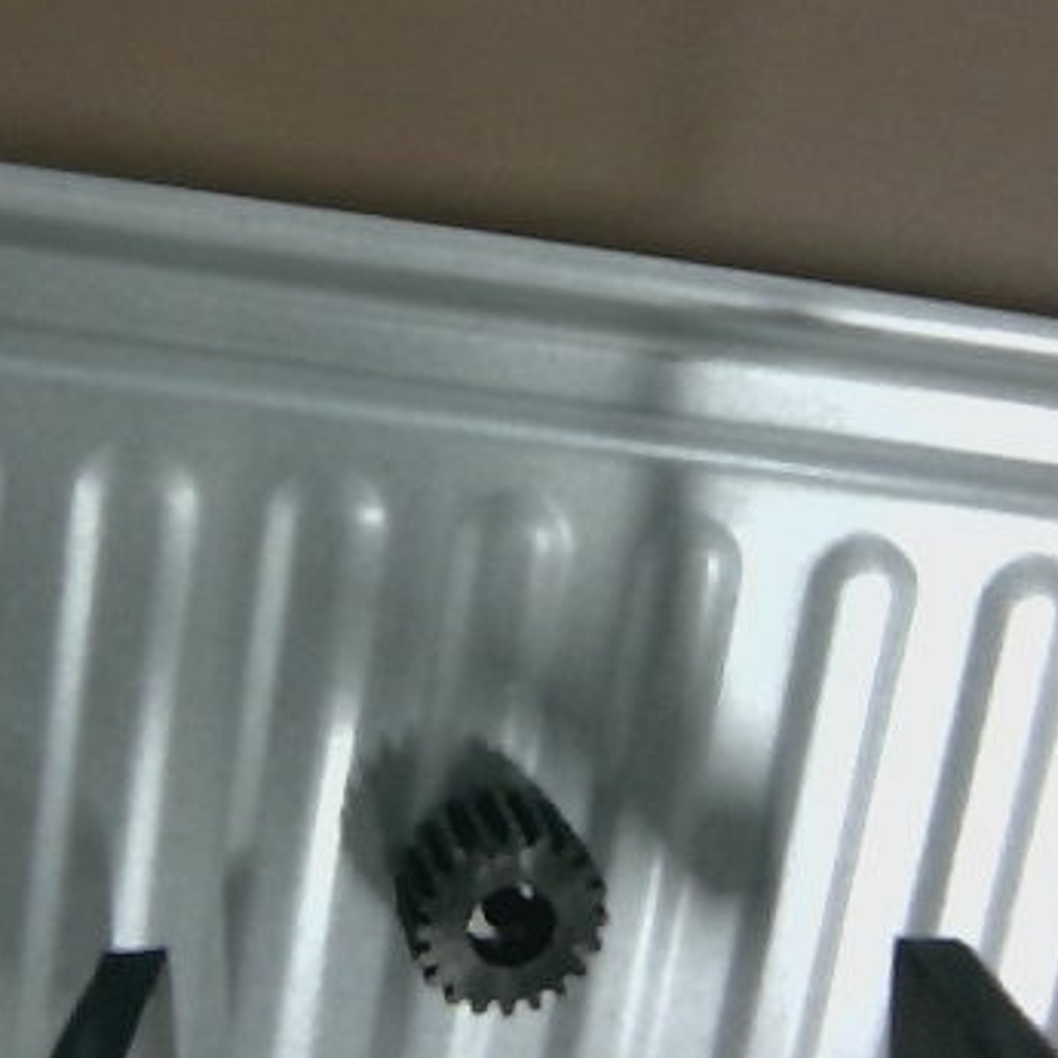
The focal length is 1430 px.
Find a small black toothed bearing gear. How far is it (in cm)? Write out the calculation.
Pixel: (498, 890)
Endpoints: (451, 802), (545, 992)
Apparent size = √((545 − 451)² + (992 − 802)²) = 212 px
Actual size ≈ 2.3 cm
Distance from the camera = focal length × actual size ÷ apparent size = 1430 × 2.3 ÷ 212 = 15.5 cm
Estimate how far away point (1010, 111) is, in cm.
15.9
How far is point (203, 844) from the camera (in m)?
0.163
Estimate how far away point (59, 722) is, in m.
0.159
